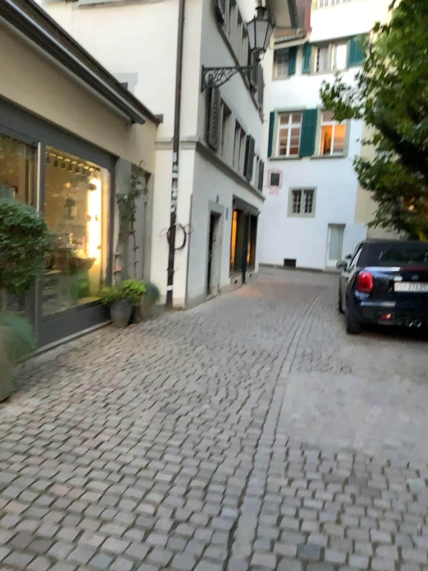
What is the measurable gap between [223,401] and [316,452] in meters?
0.99

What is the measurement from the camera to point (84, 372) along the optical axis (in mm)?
4199

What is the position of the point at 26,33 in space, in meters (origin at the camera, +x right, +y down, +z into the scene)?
(-1.57, -2.07, 4.02)

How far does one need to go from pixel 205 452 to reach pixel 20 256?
1945 millimetres

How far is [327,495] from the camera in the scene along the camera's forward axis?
244 cm

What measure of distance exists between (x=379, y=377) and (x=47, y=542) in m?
3.42

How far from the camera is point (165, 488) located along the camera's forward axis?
7.91 ft

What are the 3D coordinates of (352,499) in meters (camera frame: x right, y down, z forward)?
(0.70, 1.11, 2.40)

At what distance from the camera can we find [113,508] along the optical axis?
2199mm

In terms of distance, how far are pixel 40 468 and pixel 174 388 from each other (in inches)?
60.9

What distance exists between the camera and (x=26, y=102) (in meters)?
4.28

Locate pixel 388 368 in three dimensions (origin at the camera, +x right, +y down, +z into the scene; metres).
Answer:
(1.77, 0.90, 4.82)

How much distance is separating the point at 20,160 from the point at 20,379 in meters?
2.00

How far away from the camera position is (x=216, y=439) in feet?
9.97

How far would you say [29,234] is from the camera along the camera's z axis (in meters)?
3.47

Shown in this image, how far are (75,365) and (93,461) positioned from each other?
1875 mm

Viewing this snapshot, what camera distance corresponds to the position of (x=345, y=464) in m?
2.78

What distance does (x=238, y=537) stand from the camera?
2.07 meters
